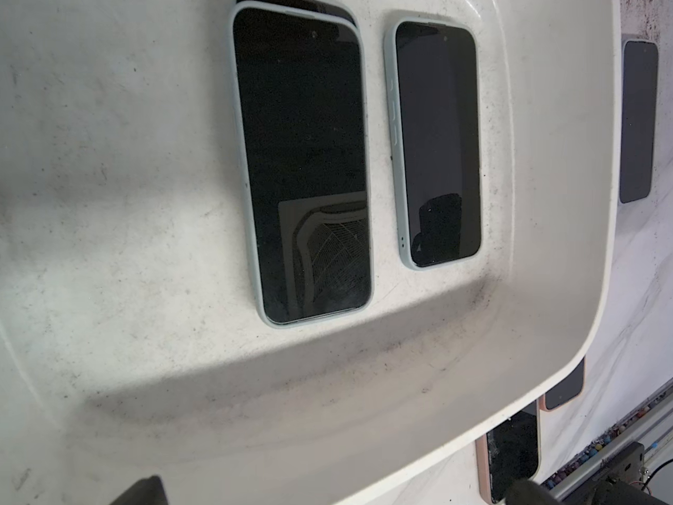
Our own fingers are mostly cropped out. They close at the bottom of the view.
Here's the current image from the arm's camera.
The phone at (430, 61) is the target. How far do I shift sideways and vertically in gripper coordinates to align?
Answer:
0.060 m right, 0.114 m up
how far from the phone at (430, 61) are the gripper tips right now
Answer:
0.251 m
